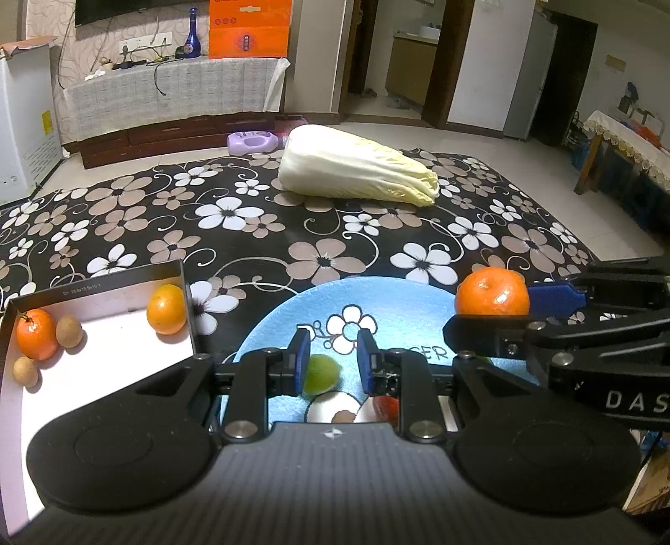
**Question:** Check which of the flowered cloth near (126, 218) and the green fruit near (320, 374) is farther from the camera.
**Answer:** The flowered cloth

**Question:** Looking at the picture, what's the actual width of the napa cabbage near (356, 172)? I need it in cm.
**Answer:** 7.5 cm

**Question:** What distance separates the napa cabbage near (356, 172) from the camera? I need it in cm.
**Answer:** 35.1 cm

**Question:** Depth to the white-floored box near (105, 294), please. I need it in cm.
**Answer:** 19.8 cm

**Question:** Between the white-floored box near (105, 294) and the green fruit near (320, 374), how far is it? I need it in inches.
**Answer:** 7.0 in

